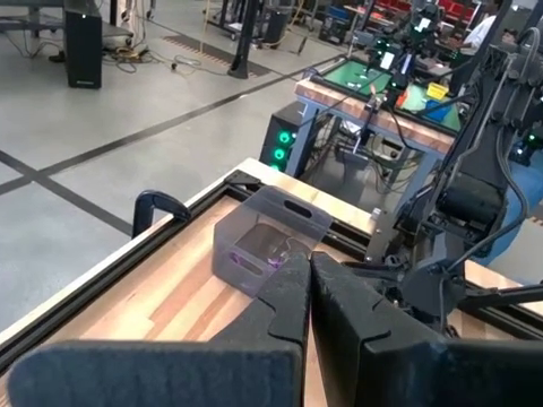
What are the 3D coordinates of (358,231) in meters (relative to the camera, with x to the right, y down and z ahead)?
(0.177, 0.057, 0.746)

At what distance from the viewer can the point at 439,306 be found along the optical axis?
1.235 ft

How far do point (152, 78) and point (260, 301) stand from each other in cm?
388.5

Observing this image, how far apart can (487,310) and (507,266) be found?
220.5cm

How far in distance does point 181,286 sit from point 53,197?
66.03 inches

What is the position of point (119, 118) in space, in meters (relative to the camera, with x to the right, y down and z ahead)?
(-1.142, -0.641, 2.768)

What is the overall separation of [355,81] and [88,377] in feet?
6.689

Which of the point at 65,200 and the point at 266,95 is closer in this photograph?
the point at 65,200

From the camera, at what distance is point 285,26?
216.80 inches

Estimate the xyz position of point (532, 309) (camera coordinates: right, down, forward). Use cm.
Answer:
(51.1, 20.7, 70.0)

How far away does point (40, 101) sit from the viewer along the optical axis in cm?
266.1

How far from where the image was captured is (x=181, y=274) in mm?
556

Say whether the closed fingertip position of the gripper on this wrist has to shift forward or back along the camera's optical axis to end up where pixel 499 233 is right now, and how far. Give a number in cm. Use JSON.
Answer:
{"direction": "forward", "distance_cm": 28.4}

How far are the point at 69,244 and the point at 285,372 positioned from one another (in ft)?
6.113

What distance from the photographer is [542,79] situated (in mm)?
437

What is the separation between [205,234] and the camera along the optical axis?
0.643 m

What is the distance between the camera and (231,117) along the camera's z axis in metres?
3.344

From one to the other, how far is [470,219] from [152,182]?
2.038m

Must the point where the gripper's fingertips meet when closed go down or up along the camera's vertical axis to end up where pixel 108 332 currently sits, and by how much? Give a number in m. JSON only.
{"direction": "down", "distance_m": 0.139}

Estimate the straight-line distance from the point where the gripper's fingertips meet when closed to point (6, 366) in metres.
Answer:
0.429

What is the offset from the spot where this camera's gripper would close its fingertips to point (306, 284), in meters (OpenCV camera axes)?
(-0.005, -0.002, -0.028)

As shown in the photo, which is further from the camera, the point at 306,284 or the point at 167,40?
the point at 167,40

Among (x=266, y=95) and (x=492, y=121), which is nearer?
(x=492, y=121)

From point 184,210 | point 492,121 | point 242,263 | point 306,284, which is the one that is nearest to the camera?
point 306,284

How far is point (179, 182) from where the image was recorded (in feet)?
7.480

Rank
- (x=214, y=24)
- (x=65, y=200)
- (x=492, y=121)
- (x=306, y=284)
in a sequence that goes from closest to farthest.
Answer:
(x=306, y=284) < (x=492, y=121) < (x=65, y=200) < (x=214, y=24)

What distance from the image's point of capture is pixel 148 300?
503mm
